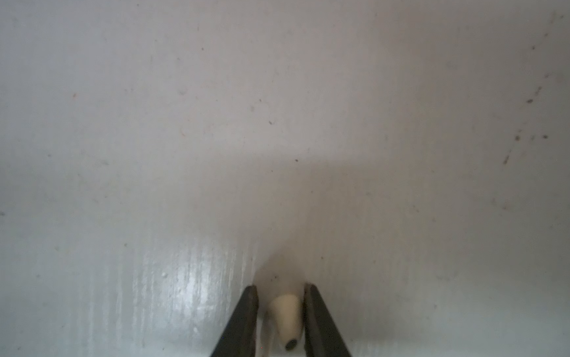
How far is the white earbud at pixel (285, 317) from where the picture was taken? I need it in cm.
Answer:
about 9.9 centimetres
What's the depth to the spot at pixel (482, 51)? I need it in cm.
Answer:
about 9.5 centimetres
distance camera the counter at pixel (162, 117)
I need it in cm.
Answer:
about 9.0 centimetres
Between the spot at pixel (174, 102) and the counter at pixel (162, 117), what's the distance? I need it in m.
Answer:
about 0.008 metres
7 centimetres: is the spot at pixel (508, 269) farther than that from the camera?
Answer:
yes
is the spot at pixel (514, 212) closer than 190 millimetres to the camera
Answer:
yes
